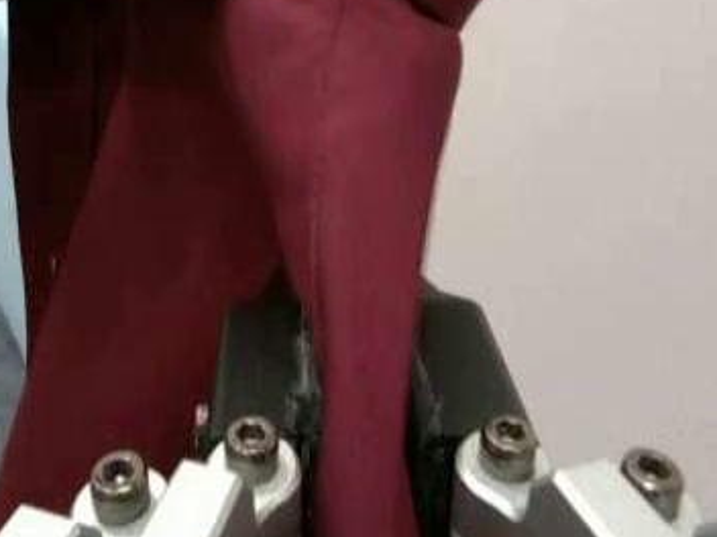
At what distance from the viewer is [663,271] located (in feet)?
2.01

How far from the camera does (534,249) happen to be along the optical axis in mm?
682

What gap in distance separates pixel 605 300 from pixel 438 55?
22.16 inches

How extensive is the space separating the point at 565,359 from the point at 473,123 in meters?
0.20

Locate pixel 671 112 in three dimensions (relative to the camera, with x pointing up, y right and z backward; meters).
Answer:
(0.099, 0.263, -0.601)

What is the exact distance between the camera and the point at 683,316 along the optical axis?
606 millimetres

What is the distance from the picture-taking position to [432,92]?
122 mm

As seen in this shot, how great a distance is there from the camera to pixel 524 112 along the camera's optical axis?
678 millimetres

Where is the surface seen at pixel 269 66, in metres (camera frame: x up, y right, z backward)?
(0.028, -0.017, -0.121)

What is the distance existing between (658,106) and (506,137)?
13.9 cm

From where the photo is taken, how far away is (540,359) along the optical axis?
68.6 cm

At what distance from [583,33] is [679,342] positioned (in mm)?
224

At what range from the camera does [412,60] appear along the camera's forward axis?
121mm

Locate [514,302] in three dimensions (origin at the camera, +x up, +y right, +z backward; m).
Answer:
(-0.026, 0.156, -0.698)

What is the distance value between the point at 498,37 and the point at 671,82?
0.535 ft

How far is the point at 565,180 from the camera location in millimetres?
659

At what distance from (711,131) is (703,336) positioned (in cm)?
12.9

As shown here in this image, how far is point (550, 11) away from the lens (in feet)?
2.15
